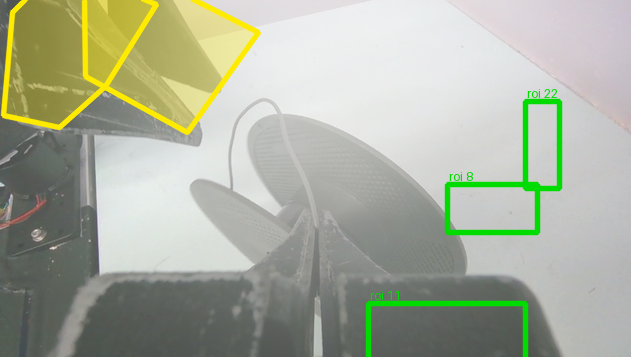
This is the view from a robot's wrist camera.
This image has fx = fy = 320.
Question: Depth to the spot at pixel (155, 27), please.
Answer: 20.8 centimeters

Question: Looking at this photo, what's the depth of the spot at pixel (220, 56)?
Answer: 56.7 centimeters

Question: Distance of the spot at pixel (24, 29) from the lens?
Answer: 13.6 centimeters

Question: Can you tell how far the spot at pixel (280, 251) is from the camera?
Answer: 9.4 centimeters

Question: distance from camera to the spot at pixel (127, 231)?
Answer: 37.0 centimeters

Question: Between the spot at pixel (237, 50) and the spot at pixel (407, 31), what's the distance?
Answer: 32.2 centimeters

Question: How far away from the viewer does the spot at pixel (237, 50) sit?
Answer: 57.7 centimeters

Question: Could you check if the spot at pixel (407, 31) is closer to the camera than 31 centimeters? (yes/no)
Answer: no

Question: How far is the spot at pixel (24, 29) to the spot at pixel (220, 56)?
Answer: 46.1 centimeters

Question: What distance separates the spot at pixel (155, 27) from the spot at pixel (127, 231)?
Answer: 25.5 centimeters

